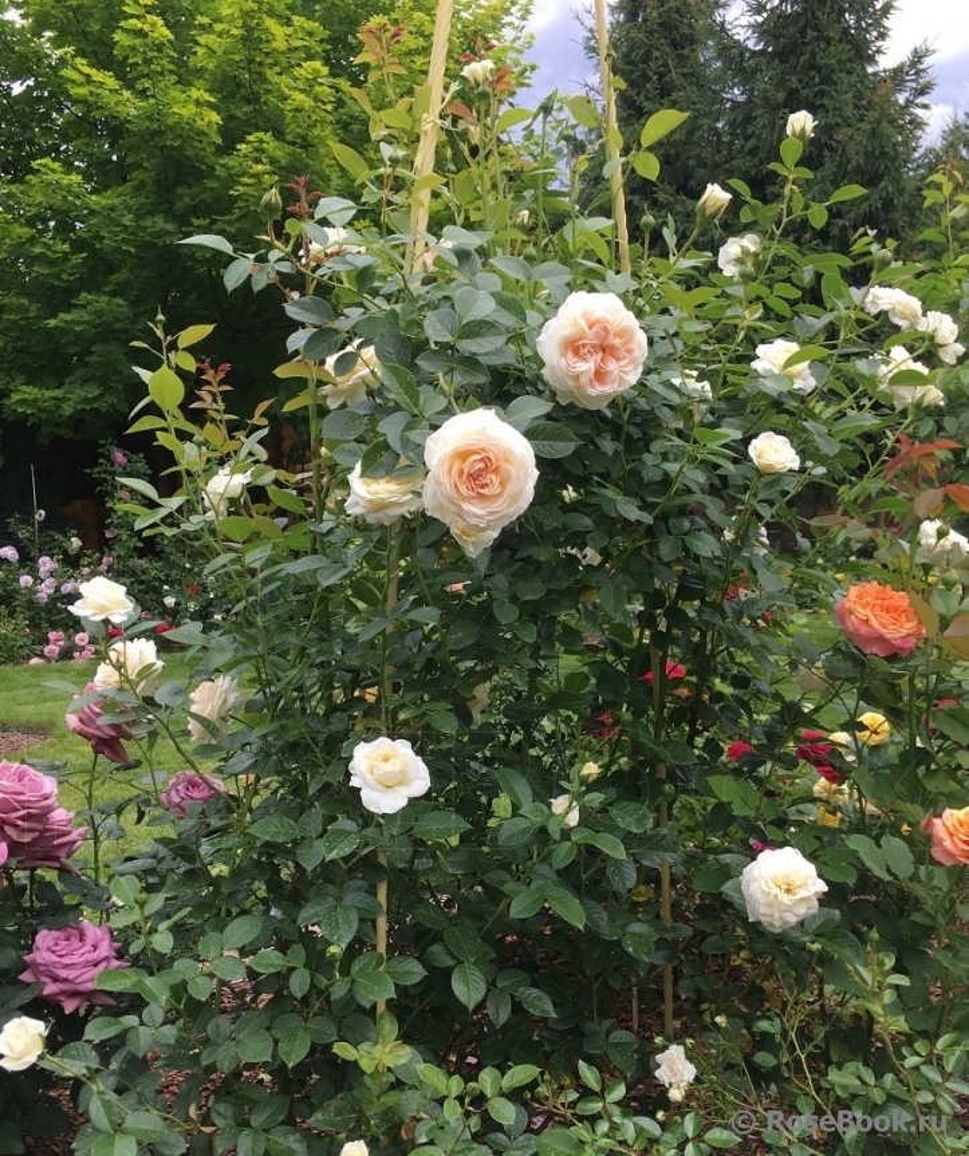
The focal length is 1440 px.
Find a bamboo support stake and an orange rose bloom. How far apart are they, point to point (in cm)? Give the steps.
Bamboo support stake: at (664, 863), depth: about 164.2 cm
Orange rose bloom: at (879, 619), depth: about 145.2 cm
Offset across the image: about 34.4 cm
Depth offset = 164.2 - 145.2 = 19.0 cm
Distance = sqrt(offset across the image^2 + depth offset^2) = sqrt(34.4^2 + 19.0^2) = 39.3 cm
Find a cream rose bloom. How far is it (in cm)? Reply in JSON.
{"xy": [477, 477], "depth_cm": 128.4}
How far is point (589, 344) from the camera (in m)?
1.381
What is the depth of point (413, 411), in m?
1.372
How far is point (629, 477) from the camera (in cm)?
154.6
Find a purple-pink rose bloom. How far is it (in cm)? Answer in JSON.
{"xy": [73, 963], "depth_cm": 152.0}
